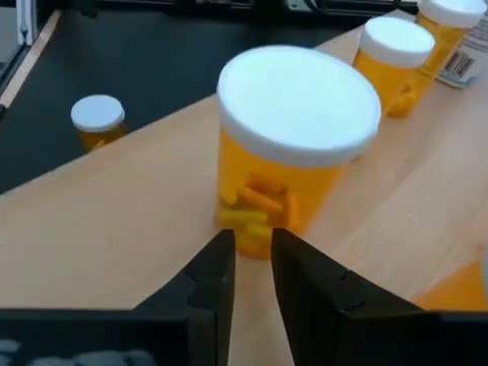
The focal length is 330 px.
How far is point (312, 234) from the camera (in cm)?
13.8
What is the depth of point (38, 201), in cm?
13.9
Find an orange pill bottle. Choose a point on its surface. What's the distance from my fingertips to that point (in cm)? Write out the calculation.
Where the fingertips would meet: at (252, 240), depth ≈ 10.9 cm
Orange pill bottle: at (298, 102), depth ≈ 8.6 cm
Forward = object depth - fingertip depth = 8.6 - 10.9 = -2.3 cm
Right of the fingertips ≈ 1.0 cm
Down from the fingertips ≈ -4.0 cm
Distance = sqrt(forward^2 + right^2 + down^2) = sqrt((-2.3)^2 + 1.0^2 + (-4.0)^2) = 4.7 cm
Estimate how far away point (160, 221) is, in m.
0.137
